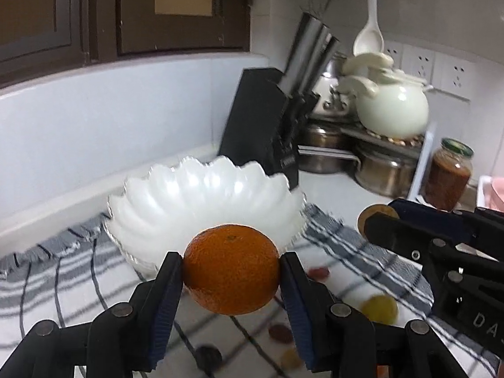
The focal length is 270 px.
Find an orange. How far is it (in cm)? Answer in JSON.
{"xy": [230, 263], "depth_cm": 10.7}
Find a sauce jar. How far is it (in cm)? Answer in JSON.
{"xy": [450, 170], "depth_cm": 42.4}
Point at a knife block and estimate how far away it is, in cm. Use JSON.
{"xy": [255, 136], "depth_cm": 47.9}
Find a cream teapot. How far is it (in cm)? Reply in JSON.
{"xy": [390, 100], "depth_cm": 41.5}
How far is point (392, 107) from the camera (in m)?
0.42
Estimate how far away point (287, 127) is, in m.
0.45
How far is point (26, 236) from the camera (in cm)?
35.4
